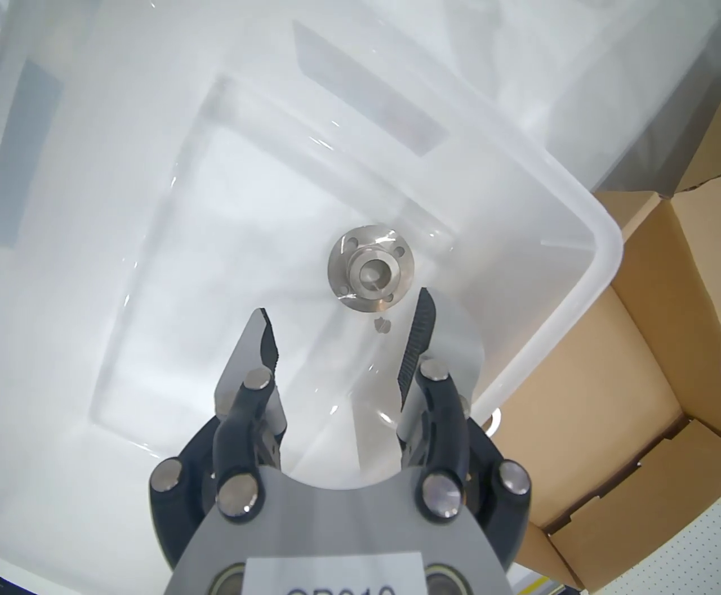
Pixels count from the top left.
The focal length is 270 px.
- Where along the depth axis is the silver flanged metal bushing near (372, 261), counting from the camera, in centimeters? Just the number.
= 17.4
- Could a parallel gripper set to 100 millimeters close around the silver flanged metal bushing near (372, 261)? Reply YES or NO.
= YES.
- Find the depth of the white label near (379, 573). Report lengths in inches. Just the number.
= 1.8
